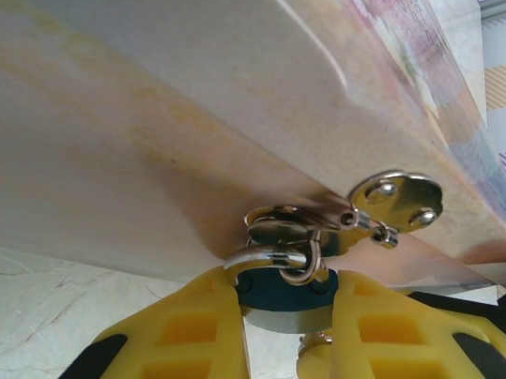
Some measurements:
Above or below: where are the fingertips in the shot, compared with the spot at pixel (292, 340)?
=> above
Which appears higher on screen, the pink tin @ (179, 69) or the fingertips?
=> the pink tin @ (179, 69)
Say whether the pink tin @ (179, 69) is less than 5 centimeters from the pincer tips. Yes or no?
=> no
